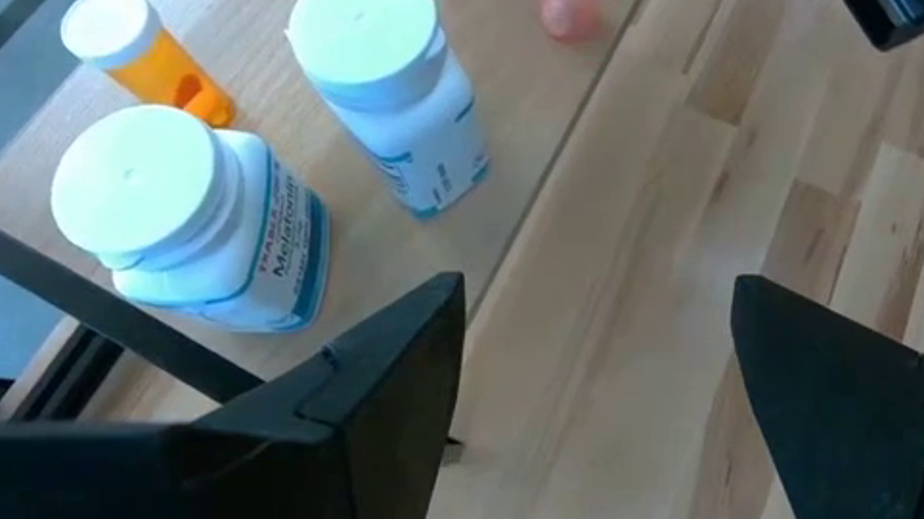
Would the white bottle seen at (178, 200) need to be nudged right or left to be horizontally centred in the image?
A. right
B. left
A
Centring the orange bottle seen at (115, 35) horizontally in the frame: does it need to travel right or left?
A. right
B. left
A
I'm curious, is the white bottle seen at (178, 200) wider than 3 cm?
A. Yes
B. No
A
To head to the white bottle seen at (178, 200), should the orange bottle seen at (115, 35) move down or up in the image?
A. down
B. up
A
